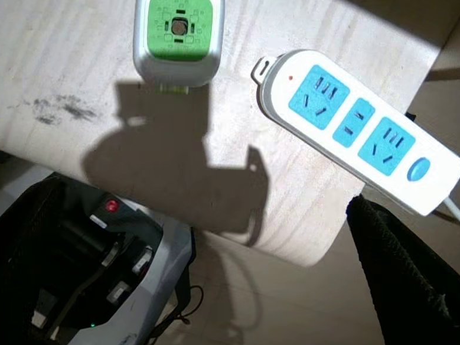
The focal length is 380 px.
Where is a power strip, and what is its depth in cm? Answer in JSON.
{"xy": [316, 99], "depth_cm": 28.0}
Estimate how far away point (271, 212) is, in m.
0.341
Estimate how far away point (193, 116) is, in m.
0.315
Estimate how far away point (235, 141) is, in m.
0.322
